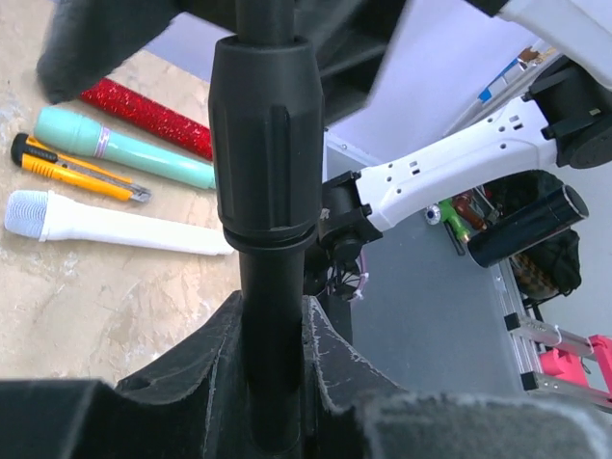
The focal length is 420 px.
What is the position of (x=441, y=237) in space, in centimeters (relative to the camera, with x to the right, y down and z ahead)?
(26.9, 1.6, 82.5)

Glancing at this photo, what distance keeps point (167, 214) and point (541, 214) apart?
0.641m

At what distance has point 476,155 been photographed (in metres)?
0.417

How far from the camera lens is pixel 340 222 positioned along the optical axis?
0.469 m

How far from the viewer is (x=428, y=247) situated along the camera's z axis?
2.565 feet

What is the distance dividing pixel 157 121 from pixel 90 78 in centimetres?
41.9

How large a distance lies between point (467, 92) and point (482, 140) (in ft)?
1.202

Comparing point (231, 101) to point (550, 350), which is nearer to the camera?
point (231, 101)

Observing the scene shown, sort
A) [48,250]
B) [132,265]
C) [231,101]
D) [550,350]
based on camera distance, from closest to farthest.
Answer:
[231,101], [48,250], [132,265], [550,350]

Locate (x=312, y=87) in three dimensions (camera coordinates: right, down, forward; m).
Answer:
(0.001, -0.027, 0.079)

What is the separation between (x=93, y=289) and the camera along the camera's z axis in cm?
40.7

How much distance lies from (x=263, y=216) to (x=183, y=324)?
15.46 inches

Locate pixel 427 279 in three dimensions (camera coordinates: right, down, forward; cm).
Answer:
(21.3, 8.7, 73.0)

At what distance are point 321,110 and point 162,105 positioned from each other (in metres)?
0.564

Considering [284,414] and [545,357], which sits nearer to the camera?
[284,414]

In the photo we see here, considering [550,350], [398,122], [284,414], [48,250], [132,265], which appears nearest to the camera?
[284,414]

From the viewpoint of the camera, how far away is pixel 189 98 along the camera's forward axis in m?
0.623

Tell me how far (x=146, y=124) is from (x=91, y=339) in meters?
0.277

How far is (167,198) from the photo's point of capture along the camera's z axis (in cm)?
51.2

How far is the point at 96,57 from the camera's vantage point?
0.441 feet

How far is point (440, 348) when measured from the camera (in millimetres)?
658

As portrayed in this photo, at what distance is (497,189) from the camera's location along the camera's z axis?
121.2cm

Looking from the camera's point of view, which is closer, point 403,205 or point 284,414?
point 284,414
